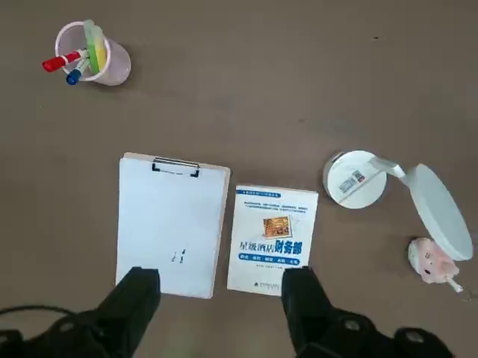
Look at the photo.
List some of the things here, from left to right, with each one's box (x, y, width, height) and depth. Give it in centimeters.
1. red marker: [43, 49, 45, 23], 44.7 cm
2. blue marker: [66, 58, 24, 27], 45.3 cm
3. green highlighter: [84, 19, 15, 56], 44.7 cm
4. yellow highlighter: [92, 25, 15, 46], 47.9 cm
5. clipboard with white paper: [116, 153, 114, 145], 61.8 cm
6. white book: [227, 186, 91, 109], 61.2 cm
7. white desk lamp: [323, 151, 150, 109], 56.6 cm
8. pink pig toy: [408, 238, 56, 55], 55.9 cm

